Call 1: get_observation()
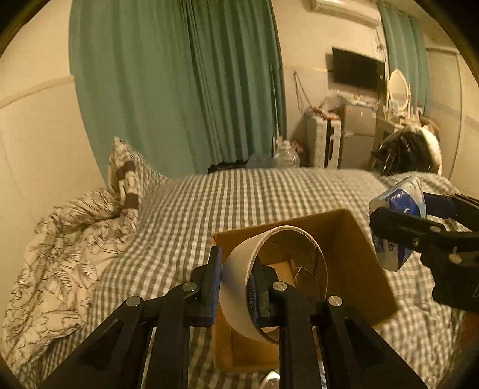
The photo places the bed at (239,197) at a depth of 479 millimetres.
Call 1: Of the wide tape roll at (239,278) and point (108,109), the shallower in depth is the wide tape roll at (239,278).
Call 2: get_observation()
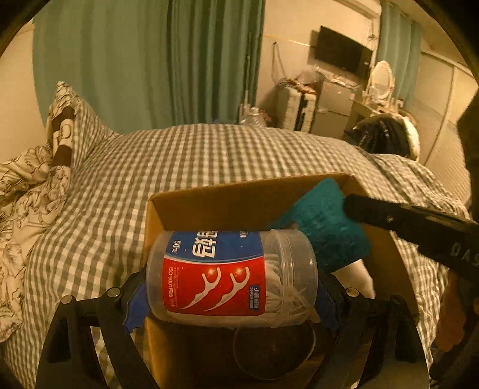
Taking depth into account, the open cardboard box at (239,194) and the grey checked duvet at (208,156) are 215 millimetres apart.
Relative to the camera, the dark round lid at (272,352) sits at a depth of 143 millimetres.
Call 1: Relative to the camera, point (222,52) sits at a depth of 1502 millimetres.
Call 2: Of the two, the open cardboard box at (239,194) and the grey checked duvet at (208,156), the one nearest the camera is the open cardboard box.
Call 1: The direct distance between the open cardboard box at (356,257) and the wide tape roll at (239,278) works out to 229 millimetres.
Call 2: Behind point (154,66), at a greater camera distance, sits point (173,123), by 786 millimetres.
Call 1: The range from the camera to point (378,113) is 1401 millimetres.
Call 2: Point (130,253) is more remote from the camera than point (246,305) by 129 millimetres.
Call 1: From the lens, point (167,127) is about 1153 millimetres away.
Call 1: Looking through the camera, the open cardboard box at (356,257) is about 223 millimetres away.
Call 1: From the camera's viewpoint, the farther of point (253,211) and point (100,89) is point (100,89).
